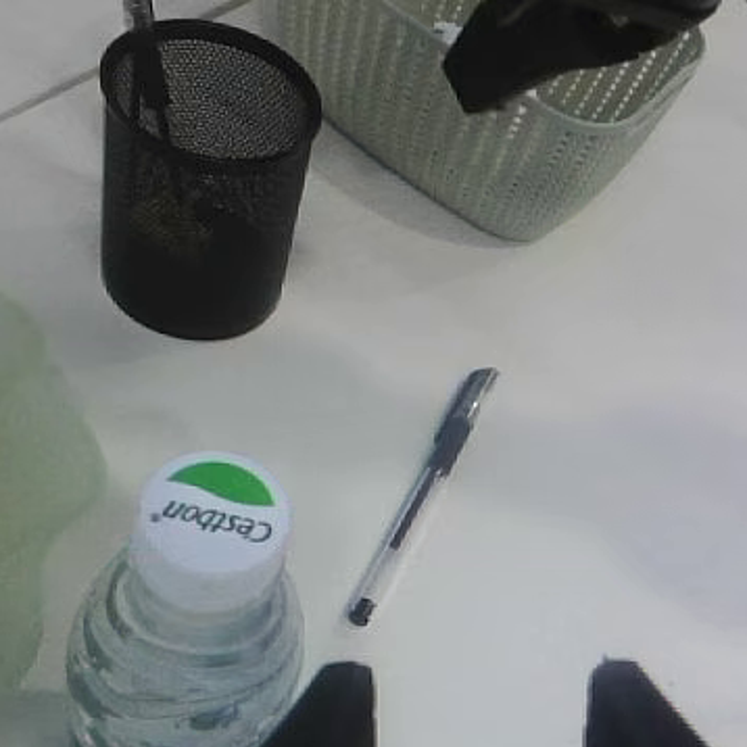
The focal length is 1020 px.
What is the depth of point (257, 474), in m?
0.22
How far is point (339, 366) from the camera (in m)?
0.48
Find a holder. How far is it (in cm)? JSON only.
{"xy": [209, 178], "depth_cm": 38.7}
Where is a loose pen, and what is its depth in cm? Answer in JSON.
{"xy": [422, 497], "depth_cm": 44.7}
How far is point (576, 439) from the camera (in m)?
0.50
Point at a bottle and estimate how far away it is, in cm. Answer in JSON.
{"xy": [193, 645], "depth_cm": 22.8}
